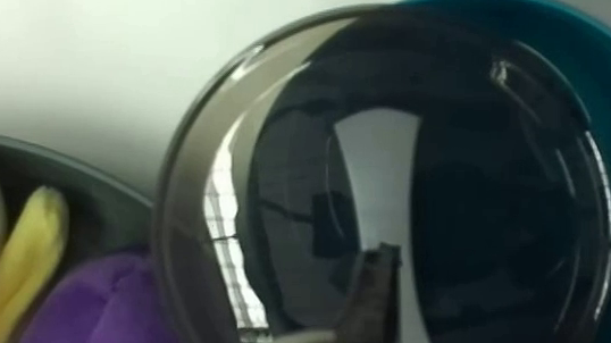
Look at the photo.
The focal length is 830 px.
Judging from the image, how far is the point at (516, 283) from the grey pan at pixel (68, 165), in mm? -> 141
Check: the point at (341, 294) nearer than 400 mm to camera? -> yes
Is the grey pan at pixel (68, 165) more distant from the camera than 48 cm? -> no
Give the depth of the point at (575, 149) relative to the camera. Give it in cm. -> 19.1
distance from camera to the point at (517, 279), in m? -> 0.194
